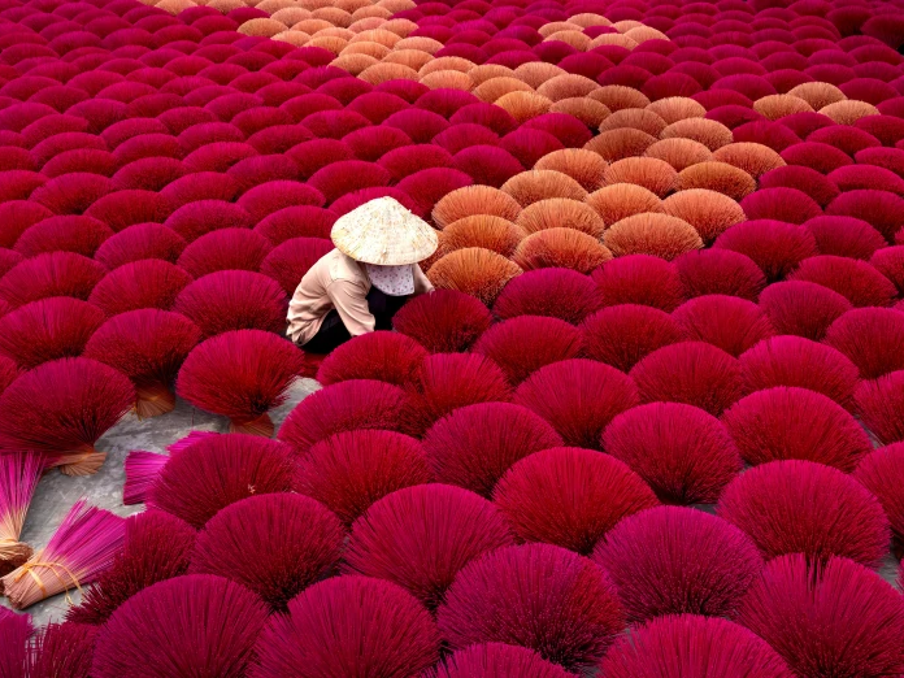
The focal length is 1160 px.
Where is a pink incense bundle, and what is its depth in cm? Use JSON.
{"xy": [678, 563], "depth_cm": 337.1}
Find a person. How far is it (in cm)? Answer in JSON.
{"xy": [361, 276], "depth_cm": 456.1}
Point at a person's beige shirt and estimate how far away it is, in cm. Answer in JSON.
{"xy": [338, 296], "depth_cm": 451.9}
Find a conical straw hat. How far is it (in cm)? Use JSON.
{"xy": [385, 234], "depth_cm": 444.0}
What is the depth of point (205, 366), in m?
4.258
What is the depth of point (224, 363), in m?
4.268
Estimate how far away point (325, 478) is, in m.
3.717
